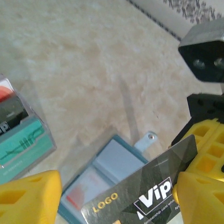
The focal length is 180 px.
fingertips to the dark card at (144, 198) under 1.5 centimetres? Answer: no
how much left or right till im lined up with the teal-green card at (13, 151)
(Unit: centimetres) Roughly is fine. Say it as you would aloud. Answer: left fourteen centimetres
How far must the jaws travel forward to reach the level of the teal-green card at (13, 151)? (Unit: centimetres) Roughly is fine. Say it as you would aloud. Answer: thirteen centimetres
